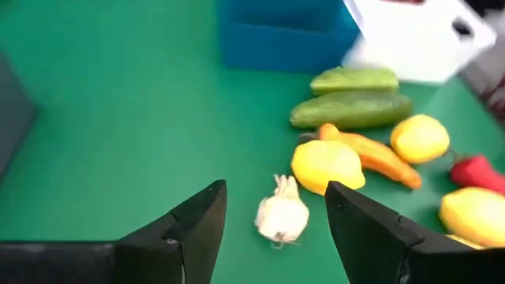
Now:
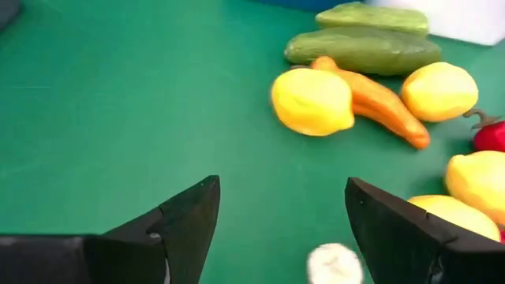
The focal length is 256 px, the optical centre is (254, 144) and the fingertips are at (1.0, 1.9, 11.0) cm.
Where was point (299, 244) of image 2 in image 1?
out of view
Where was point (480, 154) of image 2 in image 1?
[466, 192]
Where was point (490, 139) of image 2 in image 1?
[464, 173]
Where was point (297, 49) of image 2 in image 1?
[302, 117]
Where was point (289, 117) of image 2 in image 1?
[312, 184]
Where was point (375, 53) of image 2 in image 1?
[365, 113]
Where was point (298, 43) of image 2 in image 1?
[302, 113]
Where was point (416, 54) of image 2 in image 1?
[395, 109]
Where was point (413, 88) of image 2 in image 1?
[400, 141]
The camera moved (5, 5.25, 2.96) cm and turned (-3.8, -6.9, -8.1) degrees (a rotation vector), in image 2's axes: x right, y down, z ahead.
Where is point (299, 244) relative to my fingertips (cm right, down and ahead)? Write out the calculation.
Same point in image 1: out of view, so can't triangulate
Depth ~ 17.1 cm
Right of the camera = (x - centre x) * depth / focal length = (299 - 254) * 17.1 / 256 = 3.0 cm
Down from the camera = (y - centre y) * depth / focal length = (244 - 144) * 17.1 / 256 = 6.7 cm
Offset = (right, down, depth) - fingertips = (3.0, 6.7, 17.1) - (1.0, 1.9, 11.0) = (2.0, 4.8, 6.1) cm
Would closing now pinch that exact spot? no
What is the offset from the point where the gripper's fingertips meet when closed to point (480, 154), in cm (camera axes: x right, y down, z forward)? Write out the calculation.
Same point in image 1: (466, 192)
Lens distortion: small
Without the rotation = (466, 192) rotated by (3.8, 6.9, 8.1) degrees = (511, 214)
Shift in y = 214 - 154 = 60 px
Pixels from centre = 214 - 144 = 70 px
Depth = (focal length * move down - pixels from centre * move ahead) / shift = (256 * 5.25 - 70 * 2.96) / 60 = (1344 - 207.2) / 60 = 1136.8 / 60 = 18.9 cm
Right of the camera ~ 16.9 cm
Down from the camera ~ 0.7 cm
Offset = (right, down, depth) - fingertips = (16.9, 0.7, 18.9) - (1.0, 1.9, 11.0) = (15.9, -1.2, 7.9) cm
Would closing now pinch that exact spot? no
